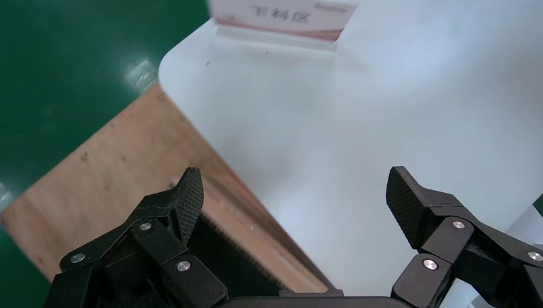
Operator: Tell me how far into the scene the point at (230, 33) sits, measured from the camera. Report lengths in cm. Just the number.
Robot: 45.4
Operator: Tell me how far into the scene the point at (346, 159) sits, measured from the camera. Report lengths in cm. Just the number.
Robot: 48.3
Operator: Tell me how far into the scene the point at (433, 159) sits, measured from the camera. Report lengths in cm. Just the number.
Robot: 50.7
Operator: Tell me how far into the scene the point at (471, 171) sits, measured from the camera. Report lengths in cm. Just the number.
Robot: 51.8
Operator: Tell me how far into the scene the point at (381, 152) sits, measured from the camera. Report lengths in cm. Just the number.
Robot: 49.2
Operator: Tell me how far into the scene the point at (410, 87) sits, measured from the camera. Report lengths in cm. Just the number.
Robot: 49.6
